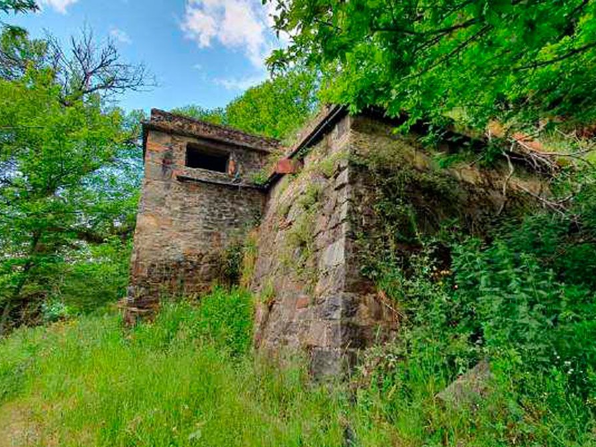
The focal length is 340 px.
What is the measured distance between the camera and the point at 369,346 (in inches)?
128

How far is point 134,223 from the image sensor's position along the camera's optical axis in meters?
12.9

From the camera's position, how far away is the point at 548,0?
1.74 metres

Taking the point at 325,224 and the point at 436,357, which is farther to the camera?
the point at 325,224

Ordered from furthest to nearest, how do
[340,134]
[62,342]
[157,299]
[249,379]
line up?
[157,299] → [62,342] → [340,134] → [249,379]

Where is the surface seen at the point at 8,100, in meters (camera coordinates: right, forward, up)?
(-7.74, 9.63, 3.29)

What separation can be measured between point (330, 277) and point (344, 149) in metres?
1.64

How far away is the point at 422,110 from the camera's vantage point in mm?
3436

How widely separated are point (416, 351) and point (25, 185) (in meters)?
10.3

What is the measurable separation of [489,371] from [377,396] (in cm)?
83

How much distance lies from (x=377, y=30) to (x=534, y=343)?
219cm

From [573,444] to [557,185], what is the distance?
490 centimetres

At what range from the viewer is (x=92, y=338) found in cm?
594

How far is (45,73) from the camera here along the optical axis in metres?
10.8

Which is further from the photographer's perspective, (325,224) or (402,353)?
(325,224)

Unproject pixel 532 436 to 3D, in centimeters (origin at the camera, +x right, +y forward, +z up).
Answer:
(126, 174, -114)

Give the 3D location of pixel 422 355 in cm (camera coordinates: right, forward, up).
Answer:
(103, 271, -108)

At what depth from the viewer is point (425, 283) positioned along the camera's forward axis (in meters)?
3.28

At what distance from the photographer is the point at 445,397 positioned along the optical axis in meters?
2.22

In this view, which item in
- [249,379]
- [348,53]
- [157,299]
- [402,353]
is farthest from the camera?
[157,299]

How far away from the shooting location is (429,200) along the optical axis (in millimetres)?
4185

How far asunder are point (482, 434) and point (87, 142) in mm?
10918

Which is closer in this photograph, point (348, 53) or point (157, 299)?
point (348, 53)
